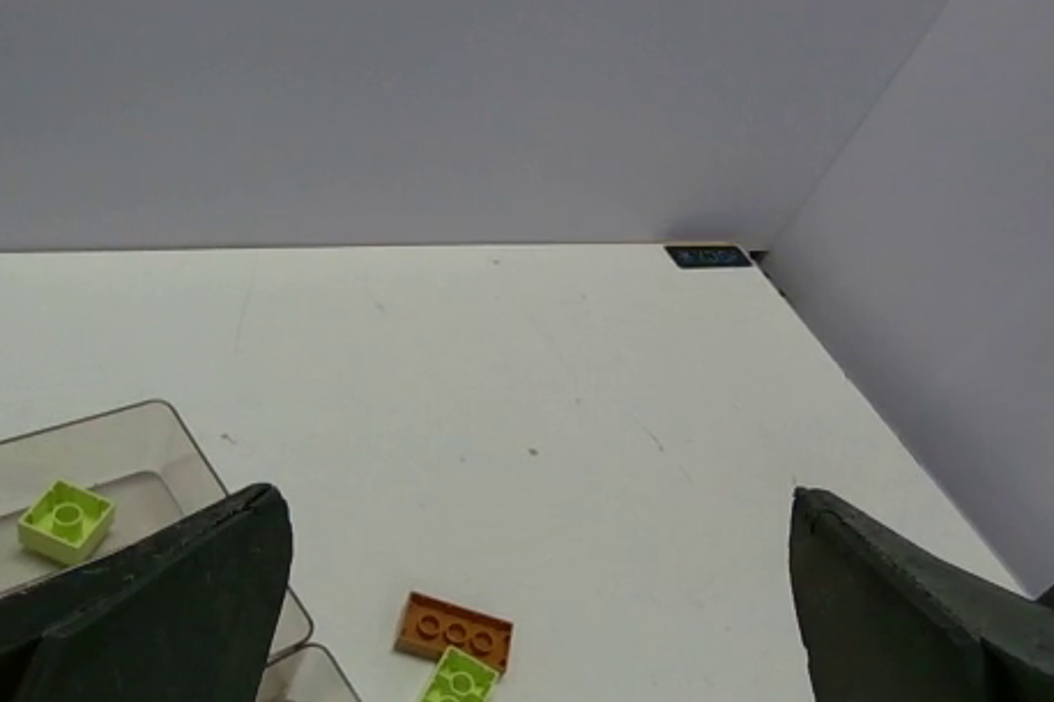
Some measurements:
Operator: After a horizontal flip of the picture, which one should I tell a viewer is the leftmost, the orange lego at <433, 627> or the green brick at <70, 519>?
Robot: The orange lego.
Operator: A box must be placed so both the green brick at <70, 519> and the orange lego at <433, 627> are to its left in the image. Which one should it sit just beside, the orange lego at <433, 627> or the green brick at <70, 519>?
Robot: The orange lego.
Operator: If the picture were mirrored top-to-bottom, would the green brick at <70, 519> then sit nearer the bottom edge than the orange lego at <433, 627>?
Robot: Yes.
